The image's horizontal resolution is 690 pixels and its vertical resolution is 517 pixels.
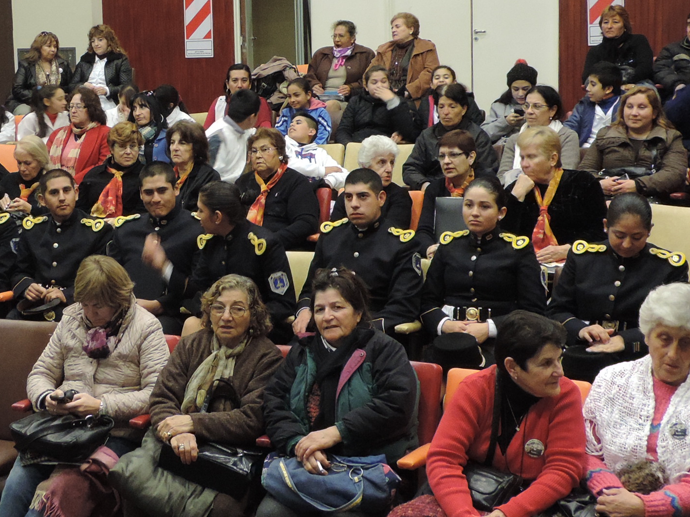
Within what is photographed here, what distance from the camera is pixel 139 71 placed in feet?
30.3

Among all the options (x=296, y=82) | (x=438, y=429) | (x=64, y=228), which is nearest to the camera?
(x=438, y=429)

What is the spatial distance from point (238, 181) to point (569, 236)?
75.7 inches

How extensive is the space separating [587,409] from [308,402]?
29.5 inches

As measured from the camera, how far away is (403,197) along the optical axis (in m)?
4.49

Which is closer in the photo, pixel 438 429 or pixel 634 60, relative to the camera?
pixel 438 429

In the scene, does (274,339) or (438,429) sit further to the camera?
(274,339)

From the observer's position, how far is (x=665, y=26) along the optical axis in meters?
8.11

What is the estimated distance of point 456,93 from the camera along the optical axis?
604 cm

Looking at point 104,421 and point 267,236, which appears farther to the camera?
point 267,236

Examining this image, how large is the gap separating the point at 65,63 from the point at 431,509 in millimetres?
6700

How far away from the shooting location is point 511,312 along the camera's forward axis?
354 cm

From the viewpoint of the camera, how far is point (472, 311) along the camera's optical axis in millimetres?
3971

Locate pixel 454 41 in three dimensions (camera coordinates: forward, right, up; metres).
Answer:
(8.58, 0.83, 1.67)

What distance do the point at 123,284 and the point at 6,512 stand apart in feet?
2.50

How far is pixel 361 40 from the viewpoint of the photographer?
8850 millimetres

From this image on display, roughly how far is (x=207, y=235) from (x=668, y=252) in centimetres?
168

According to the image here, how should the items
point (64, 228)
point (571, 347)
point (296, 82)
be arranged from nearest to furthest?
1. point (571, 347)
2. point (64, 228)
3. point (296, 82)

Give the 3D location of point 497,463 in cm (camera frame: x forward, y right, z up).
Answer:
(289, 37, -51)

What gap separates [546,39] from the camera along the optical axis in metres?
8.40

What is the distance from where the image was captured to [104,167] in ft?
17.8

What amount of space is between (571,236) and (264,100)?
131 inches

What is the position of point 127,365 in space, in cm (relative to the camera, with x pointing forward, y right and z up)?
(349, -69, -34)
